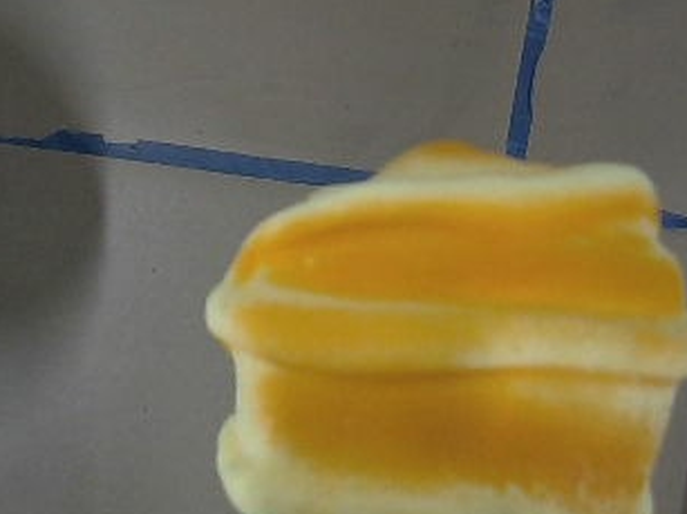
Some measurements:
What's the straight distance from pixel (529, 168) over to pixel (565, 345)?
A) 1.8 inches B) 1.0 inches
B
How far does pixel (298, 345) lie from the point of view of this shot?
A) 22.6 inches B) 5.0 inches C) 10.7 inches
B
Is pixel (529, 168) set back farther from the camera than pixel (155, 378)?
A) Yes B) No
B
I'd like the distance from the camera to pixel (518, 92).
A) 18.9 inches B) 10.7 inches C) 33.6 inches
A
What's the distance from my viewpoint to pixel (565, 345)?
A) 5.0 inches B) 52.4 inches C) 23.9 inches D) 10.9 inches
A
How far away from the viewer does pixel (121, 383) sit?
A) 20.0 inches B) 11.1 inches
A
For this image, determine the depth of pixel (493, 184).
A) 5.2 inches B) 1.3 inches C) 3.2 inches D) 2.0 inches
A
